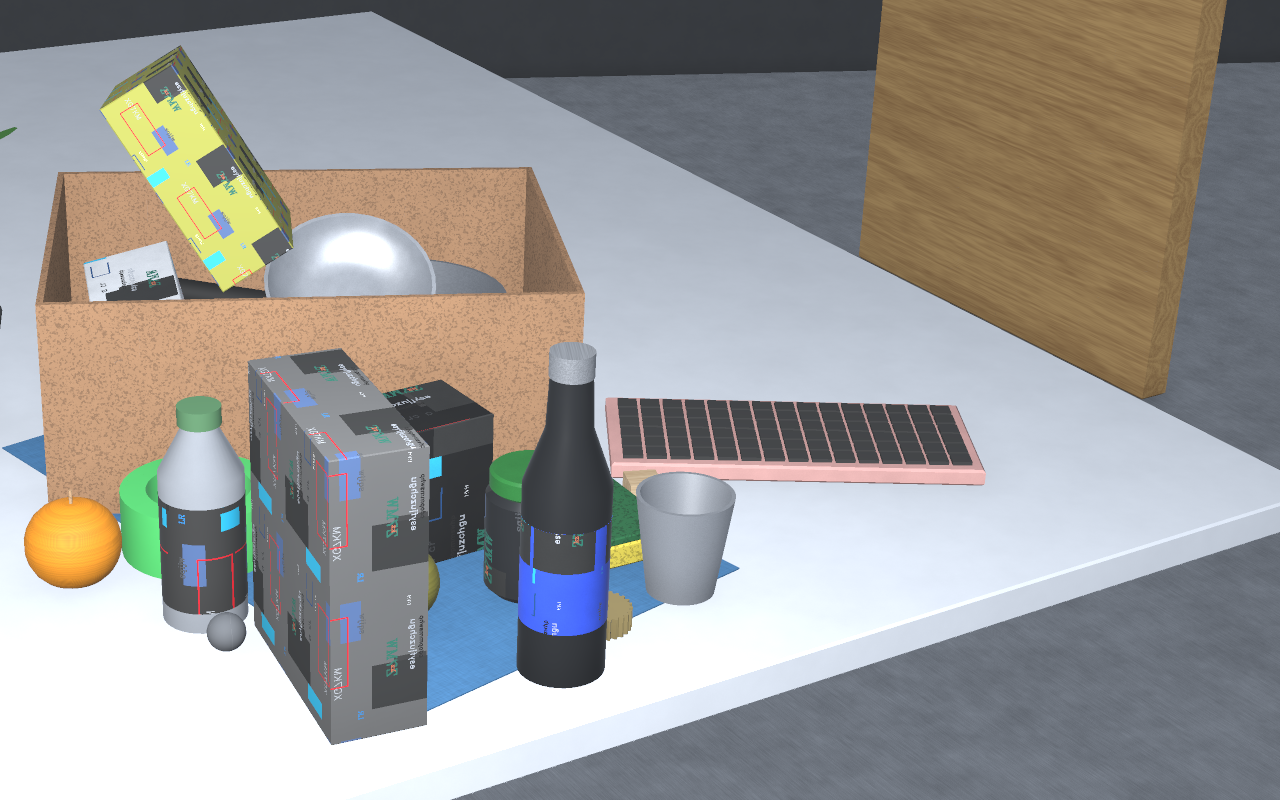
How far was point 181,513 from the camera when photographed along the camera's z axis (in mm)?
1502

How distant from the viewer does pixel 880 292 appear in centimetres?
219.4

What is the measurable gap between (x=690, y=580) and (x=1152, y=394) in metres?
2.195

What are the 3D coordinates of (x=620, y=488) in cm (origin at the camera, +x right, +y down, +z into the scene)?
(-1.5, 6.8, 171.4)

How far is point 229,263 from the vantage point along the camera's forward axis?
169.7 centimetres

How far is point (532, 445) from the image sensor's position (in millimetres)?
1730

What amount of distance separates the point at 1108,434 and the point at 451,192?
23.65 inches

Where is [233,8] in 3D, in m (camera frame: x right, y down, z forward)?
(-0.893, -0.860, 4.933)

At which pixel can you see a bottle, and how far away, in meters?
(202, 521), 1.503 meters

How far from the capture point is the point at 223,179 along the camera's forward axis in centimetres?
168.2

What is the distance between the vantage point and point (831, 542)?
5.599 ft

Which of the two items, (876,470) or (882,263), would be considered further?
(882,263)

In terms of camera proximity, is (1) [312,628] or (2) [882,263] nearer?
(1) [312,628]

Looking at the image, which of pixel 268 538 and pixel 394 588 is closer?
pixel 394 588

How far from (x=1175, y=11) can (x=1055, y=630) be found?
104.8 centimetres

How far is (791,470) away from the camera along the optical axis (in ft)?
5.883

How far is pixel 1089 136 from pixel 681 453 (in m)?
1.994

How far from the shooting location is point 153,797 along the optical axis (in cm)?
135.9
